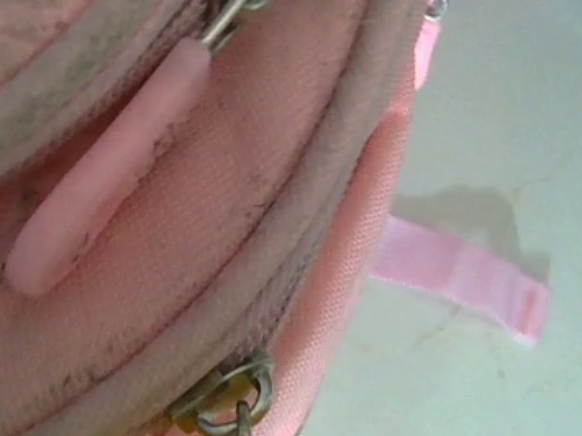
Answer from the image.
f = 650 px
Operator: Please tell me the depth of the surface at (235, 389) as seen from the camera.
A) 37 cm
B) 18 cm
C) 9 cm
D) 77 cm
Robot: C
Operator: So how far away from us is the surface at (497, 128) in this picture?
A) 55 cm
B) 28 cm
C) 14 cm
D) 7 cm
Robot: B
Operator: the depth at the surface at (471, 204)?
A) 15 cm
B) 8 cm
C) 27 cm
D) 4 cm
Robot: C
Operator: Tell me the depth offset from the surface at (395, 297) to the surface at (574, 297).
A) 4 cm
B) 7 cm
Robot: A
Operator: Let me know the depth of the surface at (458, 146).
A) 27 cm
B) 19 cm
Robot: A
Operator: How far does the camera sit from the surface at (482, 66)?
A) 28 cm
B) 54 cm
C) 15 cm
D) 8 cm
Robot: A
